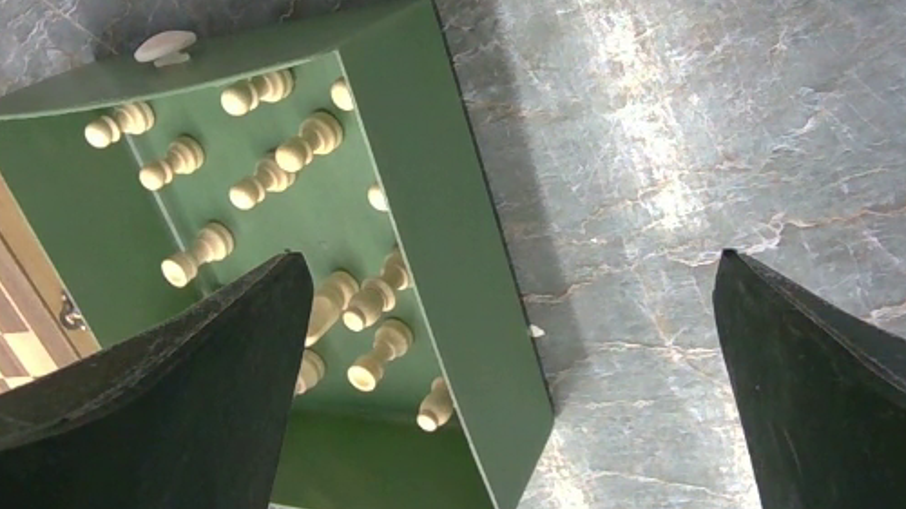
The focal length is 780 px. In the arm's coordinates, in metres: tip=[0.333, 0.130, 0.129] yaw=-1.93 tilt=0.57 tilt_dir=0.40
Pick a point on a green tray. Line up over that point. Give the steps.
Green tray: pixel (455, 214)
Where the gripper would land: (665, 75)
Offset right in the image ≈ -0.063 m
Offset up in the image ≈ -0.050 m
Image right, in the arm's axes = (cos(yaw), sin(yaw)) = (cos(-1.93), sin(-1.93)) = (-0.352, -0.936)
Image up, in the arm's axes = (-sin(yaw), cos(yaw)) = (0.936, -0.352)
Move = offset right × image right + offset up × image up = -0.063 × (-0.352, -0.936) + (-0.050) × (0.936, -0.352) = (-0.025, 0.077) m
Target = tip + move = (0.333, 0.130) + (-0.025, 0.077) = (0.308, 0.207) m
Distance to move = √((-0.025)² + 0.077²) = 0.081 m
Lined up to begin with (within 0.02 m)? 0.081 ≥ 0.02, so no
